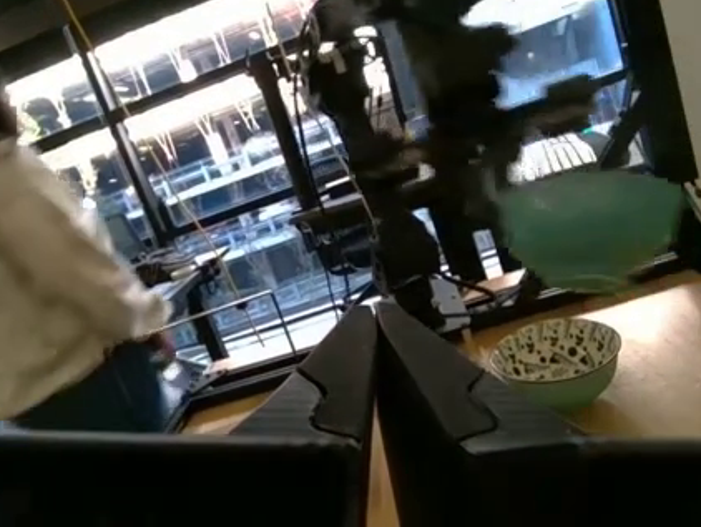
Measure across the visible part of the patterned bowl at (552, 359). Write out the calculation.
Actual size ≈ 12.3 cm
Opposite edges: (500, 340), (612, 378)
Size in the image = √((612 − 500)² + (378 − 340)²) = 118 px
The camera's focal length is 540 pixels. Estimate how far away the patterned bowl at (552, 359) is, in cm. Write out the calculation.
Depth = focal length × actual size ÷ size in the image = 540 × 12.3 ÷ 118 = 56.3 cm
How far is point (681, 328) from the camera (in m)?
0.580
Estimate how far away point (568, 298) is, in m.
0.724
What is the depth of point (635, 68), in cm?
65.4
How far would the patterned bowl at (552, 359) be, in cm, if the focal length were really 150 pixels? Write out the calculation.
Depth = focal length × actual size ÷ size in the image = 150 × 12.3 ÷ 118 = 15.6 cm
